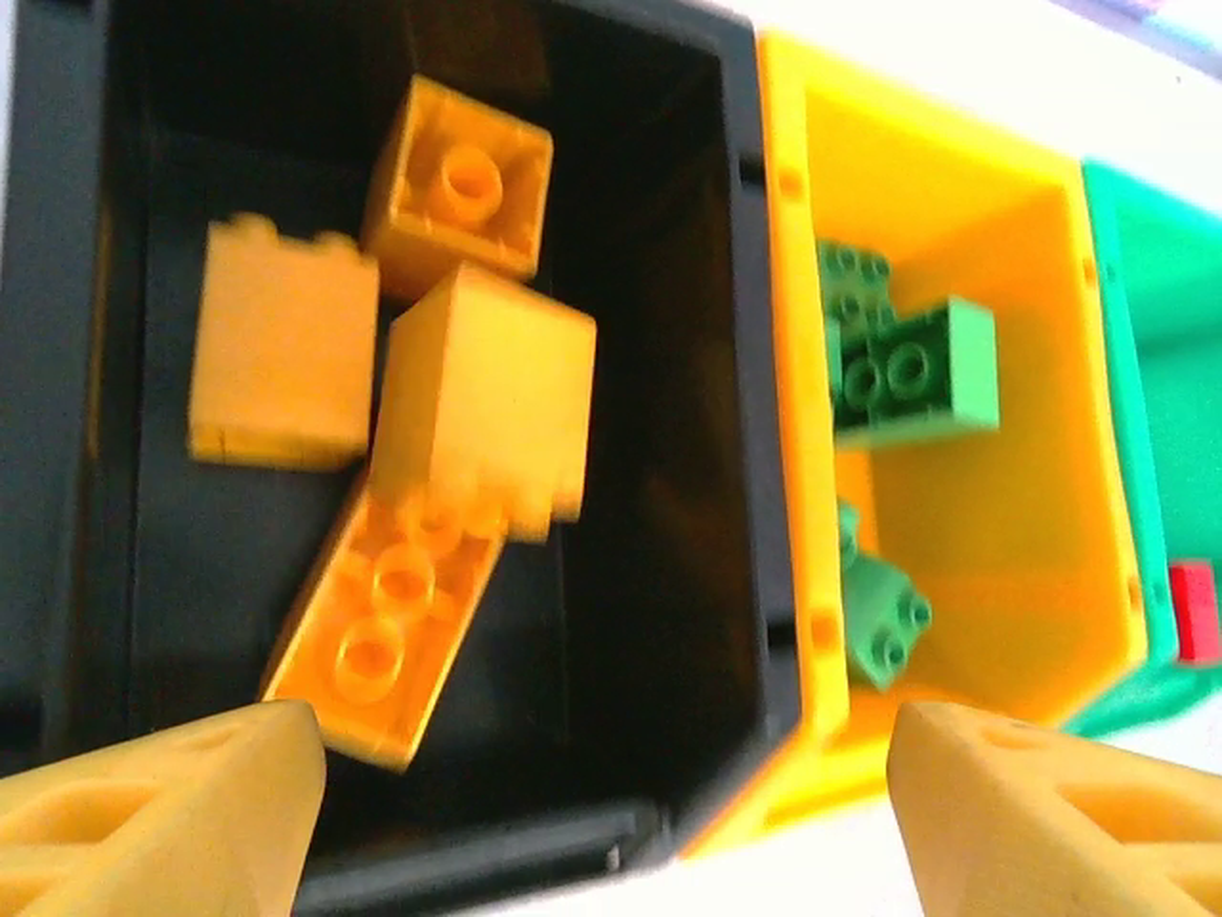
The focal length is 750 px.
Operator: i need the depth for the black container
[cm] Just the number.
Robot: 17.2
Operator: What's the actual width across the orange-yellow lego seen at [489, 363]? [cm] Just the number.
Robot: 4.3
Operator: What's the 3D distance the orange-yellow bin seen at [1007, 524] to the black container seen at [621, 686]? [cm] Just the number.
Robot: 12.8
